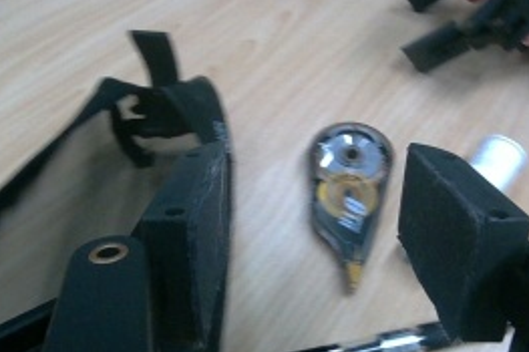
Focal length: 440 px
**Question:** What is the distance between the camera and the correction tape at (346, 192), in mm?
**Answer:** From the lens, the correction tape at (346, 192) is about 234 mm away.

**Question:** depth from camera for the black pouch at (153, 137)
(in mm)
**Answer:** Along the camera's viewing axis, the black pouch at (153, 137) is 248 mm out.

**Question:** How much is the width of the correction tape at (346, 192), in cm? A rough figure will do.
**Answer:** The breadth of the correction tape at (346, 192) is about 3 cm.

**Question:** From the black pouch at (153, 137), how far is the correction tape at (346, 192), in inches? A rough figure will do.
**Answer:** distance from the black pouch at (153, 137) to the correction tape at (346, 192) is roughly 4 in

